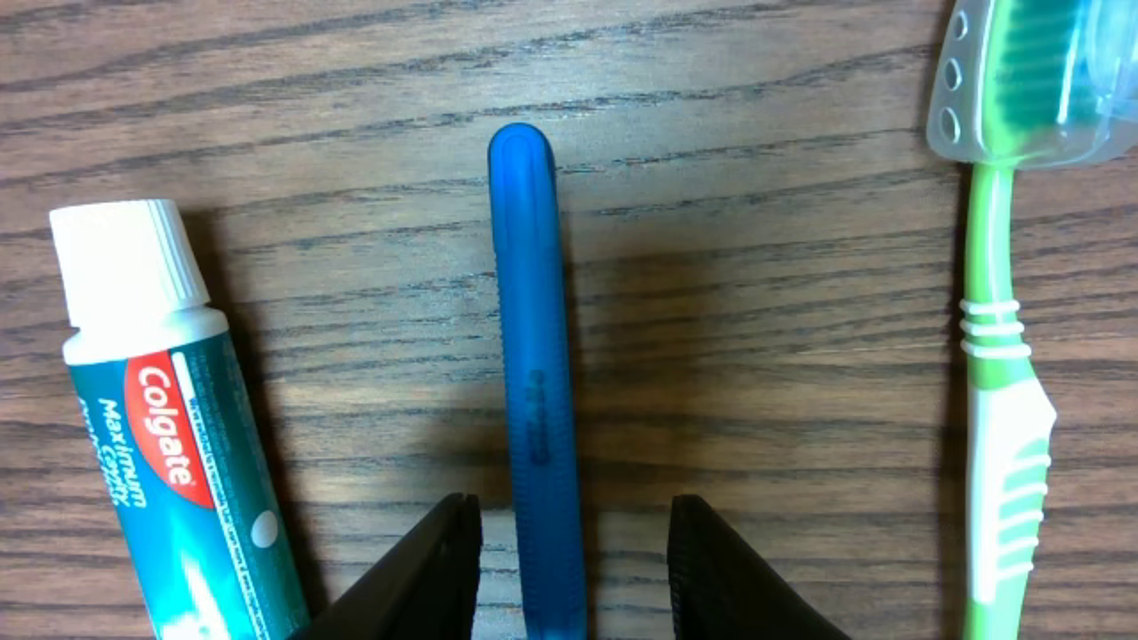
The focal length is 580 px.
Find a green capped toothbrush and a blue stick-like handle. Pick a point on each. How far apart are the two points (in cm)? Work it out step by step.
Green capped toothbrush: at (1000, 356), depth ≈ 9.1 cm
Blue stick-like handle: at (527, 320), depth ≈ 8.9 cm
Difference across the image ≈ 7.6 cm
Depth difference = 9.1 - 8.9 = 0.2 cm
Straight-line distance = √(difference across the image² + depth difference²) = √(7.6² + 0.2²) = 7.6 cm
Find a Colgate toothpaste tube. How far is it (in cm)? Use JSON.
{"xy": [153, 427], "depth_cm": 8.4}
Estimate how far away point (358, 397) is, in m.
0.104
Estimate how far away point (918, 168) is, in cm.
9.7
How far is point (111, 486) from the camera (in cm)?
8.7
